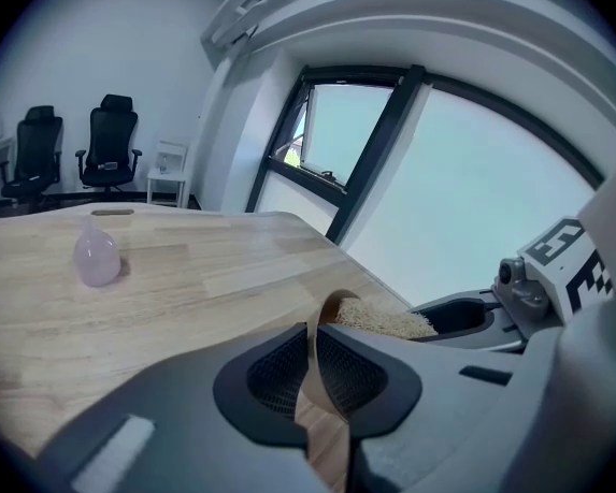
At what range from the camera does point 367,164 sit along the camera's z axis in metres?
0.761

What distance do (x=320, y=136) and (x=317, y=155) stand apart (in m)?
0.163

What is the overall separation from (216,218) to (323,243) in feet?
1.238

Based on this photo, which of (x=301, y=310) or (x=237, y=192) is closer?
(x=301, y=310)

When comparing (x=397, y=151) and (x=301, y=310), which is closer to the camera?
(x=301, y=310)

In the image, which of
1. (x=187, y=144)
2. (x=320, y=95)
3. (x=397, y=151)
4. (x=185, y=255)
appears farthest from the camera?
(x=187, y=144)

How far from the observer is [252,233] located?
0.456 m

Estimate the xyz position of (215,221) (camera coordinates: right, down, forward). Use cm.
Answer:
(-26.2, -7.0, 42.4)

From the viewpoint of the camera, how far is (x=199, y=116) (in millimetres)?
1175

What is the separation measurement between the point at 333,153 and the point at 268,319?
4.261 ft

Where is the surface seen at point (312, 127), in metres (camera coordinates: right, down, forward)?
(0.032, -1.072, 1.259)

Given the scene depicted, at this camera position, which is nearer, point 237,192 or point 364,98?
point 364,98

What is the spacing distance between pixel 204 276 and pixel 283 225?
382 mm

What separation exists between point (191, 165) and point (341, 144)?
151.6cm

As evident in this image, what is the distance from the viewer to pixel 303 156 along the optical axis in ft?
4.764

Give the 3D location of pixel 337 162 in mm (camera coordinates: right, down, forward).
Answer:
(227, -667, 1187)

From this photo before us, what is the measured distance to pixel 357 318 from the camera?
0.134 m

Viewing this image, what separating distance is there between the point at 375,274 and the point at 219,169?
1543mm

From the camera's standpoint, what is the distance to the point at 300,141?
4.496 feet

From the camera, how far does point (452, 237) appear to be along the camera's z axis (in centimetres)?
62.1

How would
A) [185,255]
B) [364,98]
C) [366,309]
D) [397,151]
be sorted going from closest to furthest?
1. [366,309]
2. [185,255]
3. [397,151]
4. [364,98]

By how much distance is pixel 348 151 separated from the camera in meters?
1.059

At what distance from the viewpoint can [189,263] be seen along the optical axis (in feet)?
0.871
